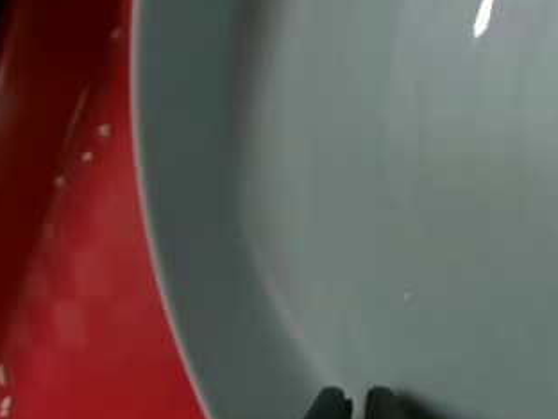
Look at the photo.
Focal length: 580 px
**Question:** please estimate depth for the point at [360, 299]
Roughly is fine.
**Answer:** 4 in.

**Question:** the point at [503, 384] further than 1.7 in from cam
**Answer:** Yes.

**Question:** How far into the scene is the point at [244, 384], counting from the camera? Roughly is fine.
**Answer:** 4 in.

**Question:** Which has more distance from the camera: the point at [72, 171] or the point at [358, 401]?
**Answer:** The point at [72, 171].

**Question:** The point at [473, 308] further away than the point at [43, 72]?
**Answer:** No.

